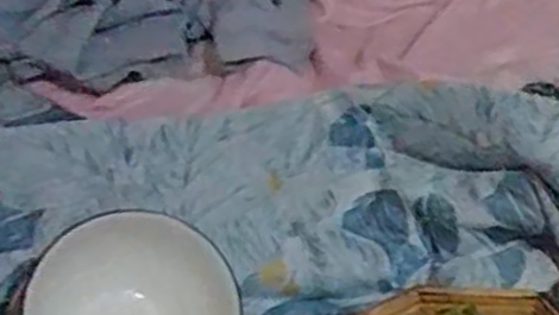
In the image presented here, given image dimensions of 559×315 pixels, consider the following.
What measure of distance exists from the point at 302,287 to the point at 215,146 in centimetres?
17.3

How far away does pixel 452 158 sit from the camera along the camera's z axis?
707mm

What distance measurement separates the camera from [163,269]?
0.618 meters

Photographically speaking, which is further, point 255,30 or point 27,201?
point 255,30

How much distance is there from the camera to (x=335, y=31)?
0.939 metres

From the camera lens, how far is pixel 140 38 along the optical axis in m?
0.915

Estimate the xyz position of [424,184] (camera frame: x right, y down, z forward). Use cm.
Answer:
(11.8, 2.2, 69.9)

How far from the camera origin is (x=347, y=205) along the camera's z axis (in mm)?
714

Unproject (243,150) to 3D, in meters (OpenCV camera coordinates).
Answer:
(-0.032, -0.007, 0.791)

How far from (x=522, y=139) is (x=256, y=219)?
0.722 ft

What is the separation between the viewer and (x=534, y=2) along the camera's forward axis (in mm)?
941

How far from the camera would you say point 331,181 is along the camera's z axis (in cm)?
74.4

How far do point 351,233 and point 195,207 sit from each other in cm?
13.8

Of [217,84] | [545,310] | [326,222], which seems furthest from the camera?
[217,84]

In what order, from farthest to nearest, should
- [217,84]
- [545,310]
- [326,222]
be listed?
[217,84] → [326,222] → [545,310]

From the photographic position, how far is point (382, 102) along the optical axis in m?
0.752

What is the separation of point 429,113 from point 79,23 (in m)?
0.413

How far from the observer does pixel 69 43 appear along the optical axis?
37.43 inches

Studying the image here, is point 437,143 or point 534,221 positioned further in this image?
point 437,143

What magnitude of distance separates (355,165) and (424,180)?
7.2cm

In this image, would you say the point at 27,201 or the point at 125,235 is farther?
the point at 27,201

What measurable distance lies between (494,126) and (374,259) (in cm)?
14.1

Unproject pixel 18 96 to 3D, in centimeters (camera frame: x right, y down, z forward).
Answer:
(-25.0, -5.9, 86.2)
